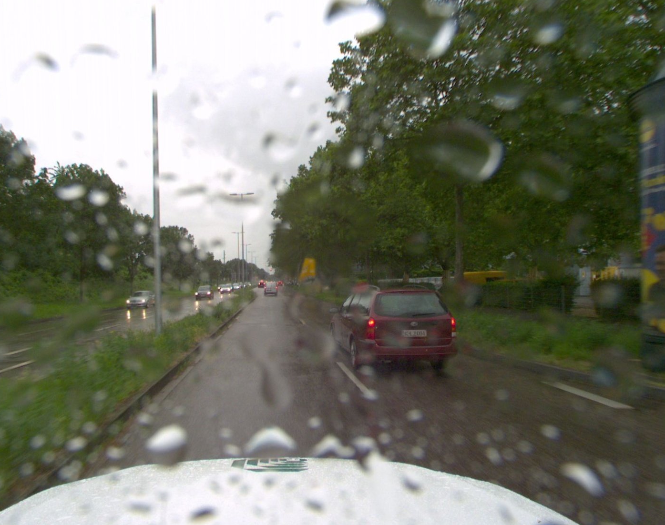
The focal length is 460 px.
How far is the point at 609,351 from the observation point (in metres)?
9.36

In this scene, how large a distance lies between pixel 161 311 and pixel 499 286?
23.4 meters

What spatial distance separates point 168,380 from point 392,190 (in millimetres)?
22862

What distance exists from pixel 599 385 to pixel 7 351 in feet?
41.2

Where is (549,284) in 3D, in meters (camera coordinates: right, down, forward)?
(10.22, 1.13, 24.39)

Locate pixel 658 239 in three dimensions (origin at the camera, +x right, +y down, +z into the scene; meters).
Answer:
(4.82, -0.32, 7.89)

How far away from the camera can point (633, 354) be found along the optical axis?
924 centimetres

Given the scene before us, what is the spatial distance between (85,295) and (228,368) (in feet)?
142

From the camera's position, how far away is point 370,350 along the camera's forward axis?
293 inches

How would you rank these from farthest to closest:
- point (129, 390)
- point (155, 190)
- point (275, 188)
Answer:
point (275, 188) → point (155, 190) → point (129, 390)

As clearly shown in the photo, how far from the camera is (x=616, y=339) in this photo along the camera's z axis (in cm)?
965

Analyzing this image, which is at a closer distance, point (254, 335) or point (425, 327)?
point (425, 327)

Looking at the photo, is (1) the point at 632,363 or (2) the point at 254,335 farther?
(2) the point at 254,335

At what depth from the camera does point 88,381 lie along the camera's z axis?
507 cm

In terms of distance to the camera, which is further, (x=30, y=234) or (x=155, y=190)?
(x=30, y=234)

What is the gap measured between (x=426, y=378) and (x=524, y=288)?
21.2m

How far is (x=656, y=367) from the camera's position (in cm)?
788

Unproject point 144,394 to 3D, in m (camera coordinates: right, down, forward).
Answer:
(-2.51, 1.72, 5.71)

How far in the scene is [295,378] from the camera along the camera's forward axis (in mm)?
7338

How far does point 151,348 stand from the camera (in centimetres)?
747

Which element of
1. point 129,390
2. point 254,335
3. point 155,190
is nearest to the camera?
point 129,390

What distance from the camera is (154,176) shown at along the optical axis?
412 inches

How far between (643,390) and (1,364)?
36.6ft
